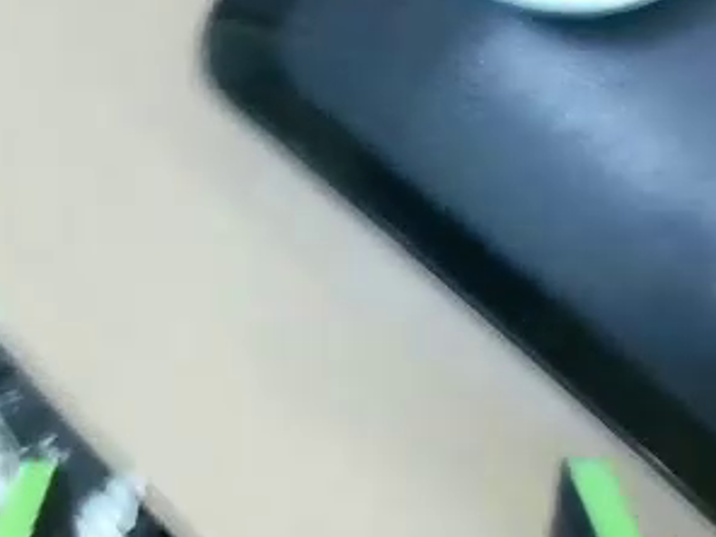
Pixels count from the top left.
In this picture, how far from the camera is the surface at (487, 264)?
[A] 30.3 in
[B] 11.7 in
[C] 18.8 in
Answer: [B]
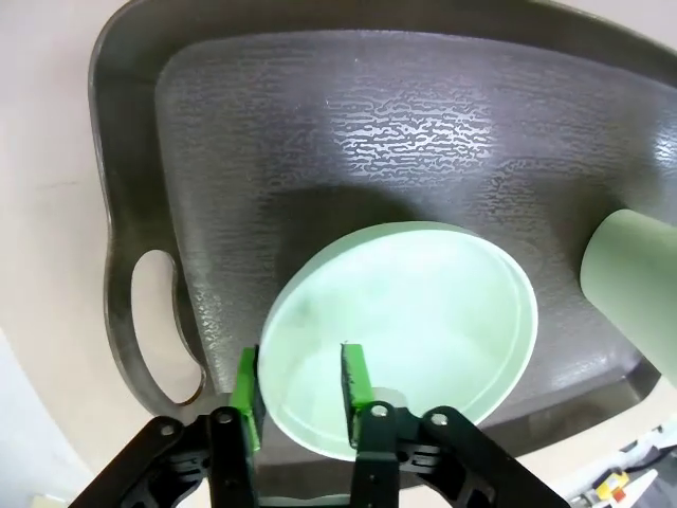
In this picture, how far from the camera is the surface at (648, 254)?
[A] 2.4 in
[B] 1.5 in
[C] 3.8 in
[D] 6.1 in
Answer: [D]
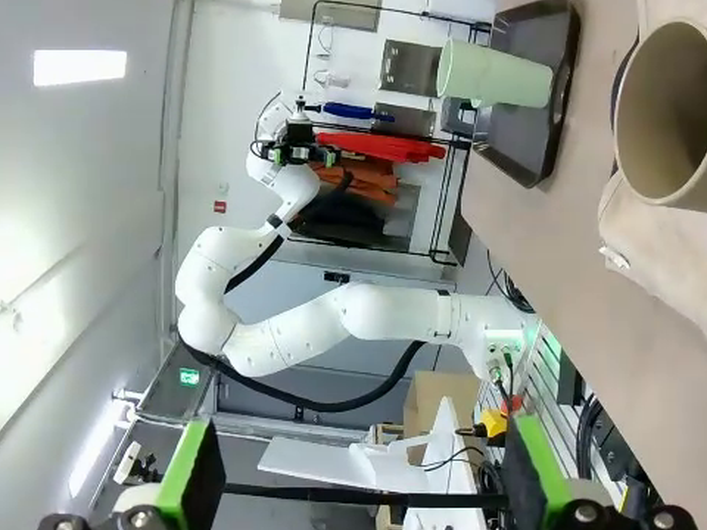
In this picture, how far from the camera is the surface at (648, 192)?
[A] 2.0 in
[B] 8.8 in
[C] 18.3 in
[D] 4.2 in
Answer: [B]
